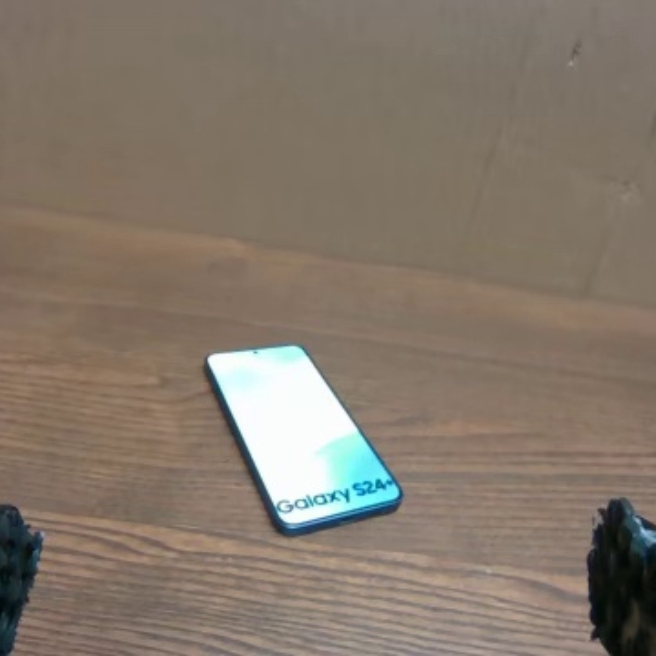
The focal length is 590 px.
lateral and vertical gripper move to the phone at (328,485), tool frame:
5 millimeters right, 149 millimeters down
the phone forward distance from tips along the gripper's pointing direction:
185 millimeters
